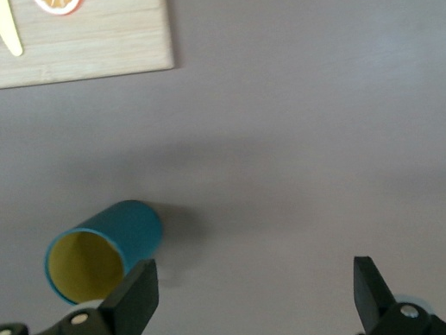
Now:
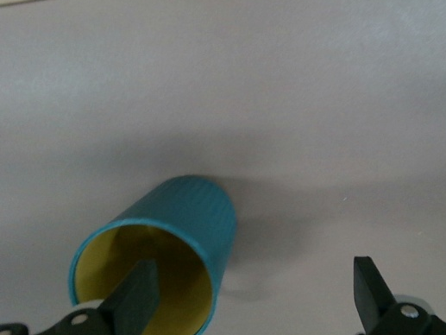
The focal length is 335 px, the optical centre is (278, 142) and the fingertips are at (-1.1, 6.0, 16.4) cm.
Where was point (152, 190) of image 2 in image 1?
[105, 209]
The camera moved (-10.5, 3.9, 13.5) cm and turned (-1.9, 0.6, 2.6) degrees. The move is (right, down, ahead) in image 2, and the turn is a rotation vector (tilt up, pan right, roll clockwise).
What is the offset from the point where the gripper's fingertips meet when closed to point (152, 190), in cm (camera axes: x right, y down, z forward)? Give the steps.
In image 1: (105, 209)
Lens distortion: small
With the camera's turn undone = (105, 209) rotated by (1.9, -0.6, -2.6) degrees = (105, 206)
Parallax in x = 105 - 152 = -47 px
Pixels from centre = 105 - 278 = -173 px
Depth = (focal length × move right - pixels from centre × move ahead) / parallax = (335 × (-10.5) - (-173) × 13.5) / (-47) = (-3517.5 - (-2335.5)) / (-47) = -1182 / (-47) = 25.1 cm
Right of the camera = (x - centre x) × depth / focal length = (152 - 278) × 25.1 / 335 = -9.4 cm
Down from the camera = (y - centre y) × depth / focal length = (190 - 142) × 25.1 / 335 = 3.6 cm
From the fingertips = (right, down, depth) - fingertips = (-9.4, 3.6, 25.1) - (-1.1, 6.0, 16.4) = (-8.3, -2.4, 8.7) cm
Between the fingers? no
